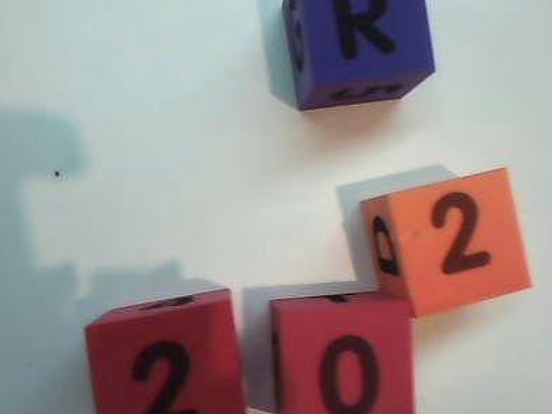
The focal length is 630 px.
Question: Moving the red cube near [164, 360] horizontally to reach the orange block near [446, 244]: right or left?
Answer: right

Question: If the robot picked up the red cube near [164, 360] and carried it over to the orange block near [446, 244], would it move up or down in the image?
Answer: up

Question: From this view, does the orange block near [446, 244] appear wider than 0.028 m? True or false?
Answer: True.

